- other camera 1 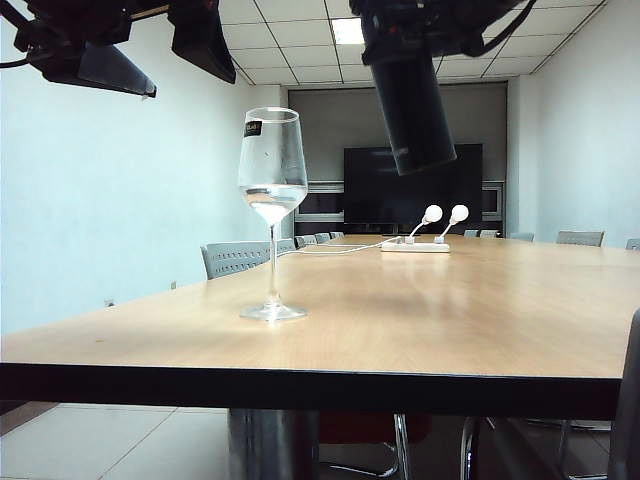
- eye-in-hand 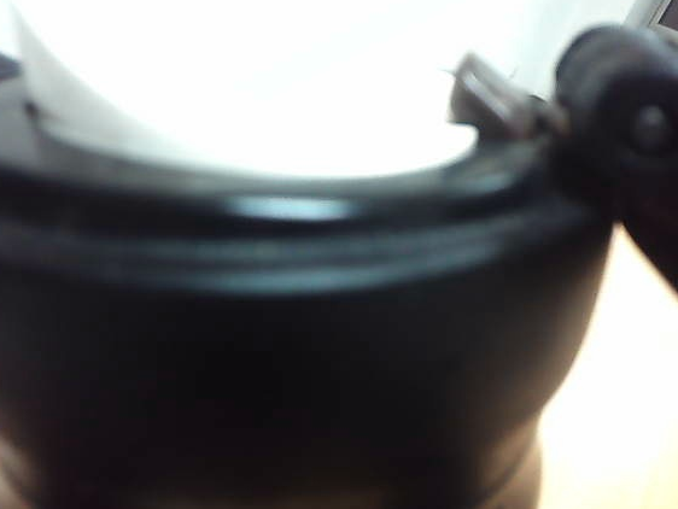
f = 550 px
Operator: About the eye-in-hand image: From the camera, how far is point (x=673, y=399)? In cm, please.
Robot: Approximately 71.5 cm.
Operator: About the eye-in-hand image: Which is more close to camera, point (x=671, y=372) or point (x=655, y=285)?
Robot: Point (x=671, y=372) sits closer.
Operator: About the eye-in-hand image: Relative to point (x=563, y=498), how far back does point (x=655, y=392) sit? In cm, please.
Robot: Depth difference is 20.2 cm.
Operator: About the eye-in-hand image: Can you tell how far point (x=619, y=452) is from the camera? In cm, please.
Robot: Approximately 59.3 cm.
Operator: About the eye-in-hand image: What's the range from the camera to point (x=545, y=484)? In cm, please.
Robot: About 52.2 cm.
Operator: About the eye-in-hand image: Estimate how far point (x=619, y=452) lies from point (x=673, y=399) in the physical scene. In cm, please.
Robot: Looks like 18.1 cm.
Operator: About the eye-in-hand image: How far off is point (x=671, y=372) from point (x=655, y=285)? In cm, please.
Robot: About 29.1 cm.
